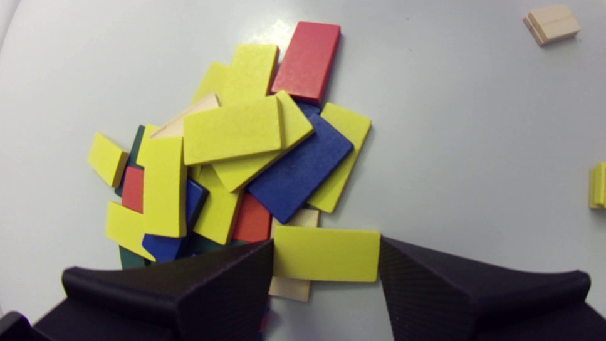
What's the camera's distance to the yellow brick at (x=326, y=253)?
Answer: I'd say 138 mm.
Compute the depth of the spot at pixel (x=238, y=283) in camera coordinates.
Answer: 87 mm or so.
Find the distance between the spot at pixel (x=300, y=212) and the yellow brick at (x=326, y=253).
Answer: Estimated: 35 mm.
